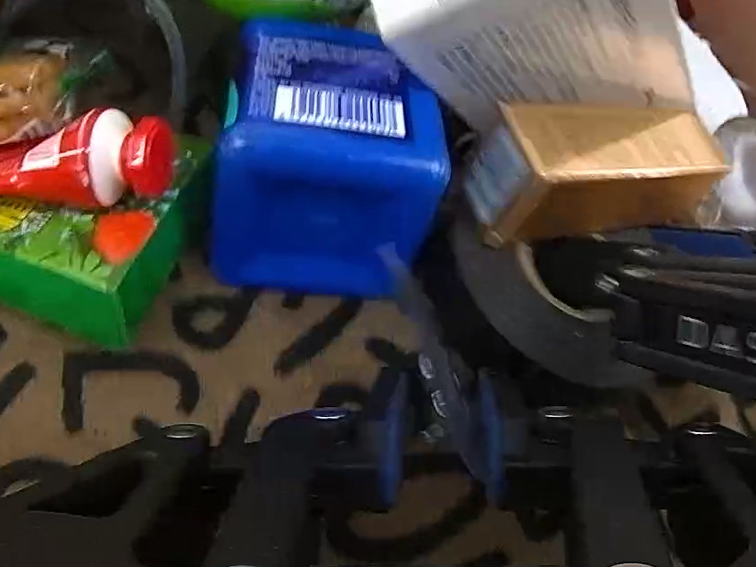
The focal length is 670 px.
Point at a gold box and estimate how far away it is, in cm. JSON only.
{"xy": [598, 168], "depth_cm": 16.5}
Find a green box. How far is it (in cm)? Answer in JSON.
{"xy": [54, 266], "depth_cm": 13.2}
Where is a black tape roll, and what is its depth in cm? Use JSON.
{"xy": [500, 302], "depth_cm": 17.4}
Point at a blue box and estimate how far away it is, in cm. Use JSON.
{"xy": [330, 159], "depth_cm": 15.0}
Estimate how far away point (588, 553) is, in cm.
6.5
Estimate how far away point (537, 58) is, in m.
0.167
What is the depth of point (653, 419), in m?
0.188
